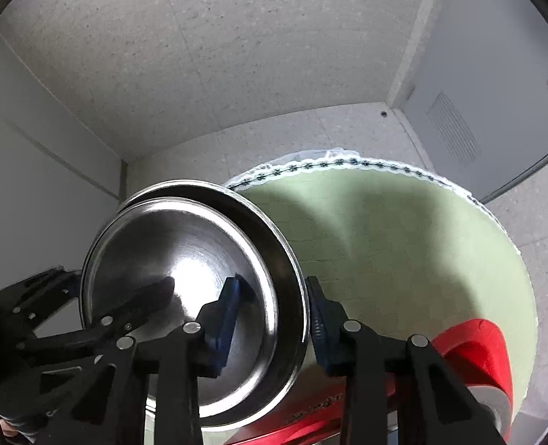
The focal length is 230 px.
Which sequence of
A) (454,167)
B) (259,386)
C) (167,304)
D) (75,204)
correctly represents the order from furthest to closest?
1. (454,167)
2. (75,204)
3. (167,304)
4. (259,386)

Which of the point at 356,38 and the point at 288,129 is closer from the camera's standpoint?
the point at 356,38

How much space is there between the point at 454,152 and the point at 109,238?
1414 mm

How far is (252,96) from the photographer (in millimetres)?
1113

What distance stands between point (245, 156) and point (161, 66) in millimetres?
678

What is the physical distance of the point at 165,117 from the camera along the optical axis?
1060 millimetres

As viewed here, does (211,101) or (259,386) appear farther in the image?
(211,101)

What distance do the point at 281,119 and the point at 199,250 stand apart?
135.4 centimetres

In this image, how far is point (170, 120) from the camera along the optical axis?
3.605 feet

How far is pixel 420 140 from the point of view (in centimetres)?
120.8

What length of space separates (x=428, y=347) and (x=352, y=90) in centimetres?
150.3

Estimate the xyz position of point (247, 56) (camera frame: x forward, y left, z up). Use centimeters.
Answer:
(85.8, 11.6, 76.8)

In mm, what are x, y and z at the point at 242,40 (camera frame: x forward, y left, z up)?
(764, 131, 793)

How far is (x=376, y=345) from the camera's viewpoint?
0.07m

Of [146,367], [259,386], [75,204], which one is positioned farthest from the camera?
[75,204]

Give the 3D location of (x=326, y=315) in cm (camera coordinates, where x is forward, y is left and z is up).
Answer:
(9.0, -2.2, -3.9)

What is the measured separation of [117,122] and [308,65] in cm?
105.2

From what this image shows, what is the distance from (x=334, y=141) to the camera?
4.104 feet

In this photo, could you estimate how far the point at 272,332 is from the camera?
0.11 m

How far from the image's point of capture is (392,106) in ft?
4.26

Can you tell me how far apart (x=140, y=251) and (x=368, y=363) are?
13.3 centimetres

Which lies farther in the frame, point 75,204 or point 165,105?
point 165,105

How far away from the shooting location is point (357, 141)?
124.8 cm
